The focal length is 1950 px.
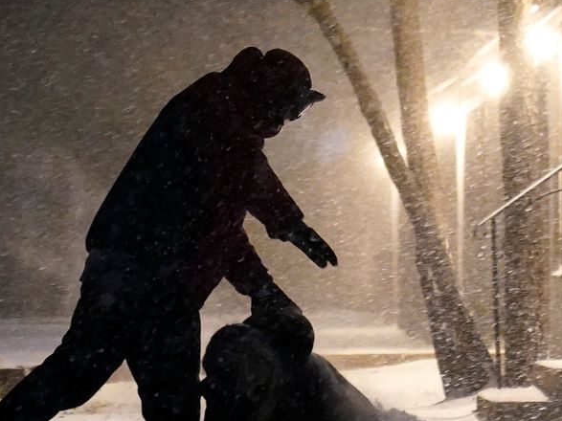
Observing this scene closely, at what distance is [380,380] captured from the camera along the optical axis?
1770 centimetres

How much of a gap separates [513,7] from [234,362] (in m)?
9.82

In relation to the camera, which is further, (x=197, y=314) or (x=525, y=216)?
(x=525, y=216)

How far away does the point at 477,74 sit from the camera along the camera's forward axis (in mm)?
22539

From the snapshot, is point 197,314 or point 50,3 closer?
point 197,314

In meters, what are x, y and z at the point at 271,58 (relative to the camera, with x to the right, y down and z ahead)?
(-0.03, -0.47, 6.07)

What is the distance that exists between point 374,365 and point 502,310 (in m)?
6.37

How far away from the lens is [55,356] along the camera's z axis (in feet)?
19.7

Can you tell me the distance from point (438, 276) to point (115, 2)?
58.3 feet

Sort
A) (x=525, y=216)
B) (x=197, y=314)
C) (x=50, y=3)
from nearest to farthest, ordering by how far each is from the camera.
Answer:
(x=197, y=314) → (x=525, y=216) → (x=50, y=3)

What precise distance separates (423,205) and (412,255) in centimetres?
1265

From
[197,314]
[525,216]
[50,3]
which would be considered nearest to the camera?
[197,314]

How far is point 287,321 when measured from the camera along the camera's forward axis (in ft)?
19.6

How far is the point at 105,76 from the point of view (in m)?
32.8

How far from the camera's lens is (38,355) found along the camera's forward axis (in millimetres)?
21702

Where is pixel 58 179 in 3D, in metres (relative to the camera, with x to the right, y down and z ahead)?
(-3.73, -0.52, 32.75)

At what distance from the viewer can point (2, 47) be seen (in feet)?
107

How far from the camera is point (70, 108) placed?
32795 mm

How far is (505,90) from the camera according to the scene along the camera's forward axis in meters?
15.3

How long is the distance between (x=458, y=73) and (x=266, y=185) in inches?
731

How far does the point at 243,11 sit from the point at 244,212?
26.6m

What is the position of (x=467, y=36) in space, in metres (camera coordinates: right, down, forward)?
(3.08, -2.86, 32.08)

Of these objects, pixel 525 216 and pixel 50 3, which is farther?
pixel 50 3
